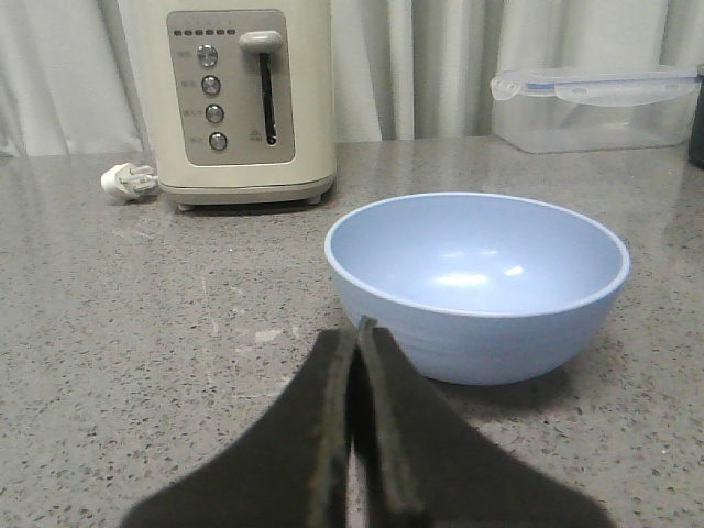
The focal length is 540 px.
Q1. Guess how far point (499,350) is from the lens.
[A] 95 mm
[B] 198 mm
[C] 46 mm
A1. B

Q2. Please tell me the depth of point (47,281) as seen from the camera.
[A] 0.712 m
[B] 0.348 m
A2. B

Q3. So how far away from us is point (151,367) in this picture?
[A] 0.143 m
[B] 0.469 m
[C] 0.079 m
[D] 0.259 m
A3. D

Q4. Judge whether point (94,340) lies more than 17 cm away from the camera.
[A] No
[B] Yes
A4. B

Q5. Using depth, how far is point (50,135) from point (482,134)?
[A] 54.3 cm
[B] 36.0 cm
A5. A

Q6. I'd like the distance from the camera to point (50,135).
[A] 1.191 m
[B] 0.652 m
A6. B

